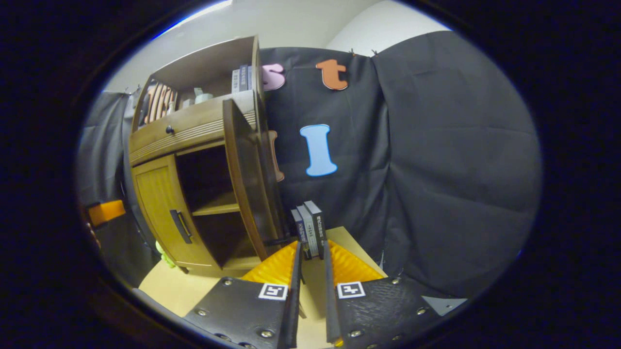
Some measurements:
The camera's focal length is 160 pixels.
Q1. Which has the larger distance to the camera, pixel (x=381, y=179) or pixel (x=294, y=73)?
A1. Pixel (x=381, y=179).

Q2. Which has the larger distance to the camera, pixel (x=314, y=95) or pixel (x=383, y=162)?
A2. Pixel (x=383, y=162).

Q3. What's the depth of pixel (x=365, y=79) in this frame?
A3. 20.5cm.

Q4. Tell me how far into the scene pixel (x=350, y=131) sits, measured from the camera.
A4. 21.2cm.

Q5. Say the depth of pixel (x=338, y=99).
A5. 20.3cm.

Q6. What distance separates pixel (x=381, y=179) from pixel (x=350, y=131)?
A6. 9.9cm.

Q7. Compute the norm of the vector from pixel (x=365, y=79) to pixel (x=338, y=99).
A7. 7.8cm.

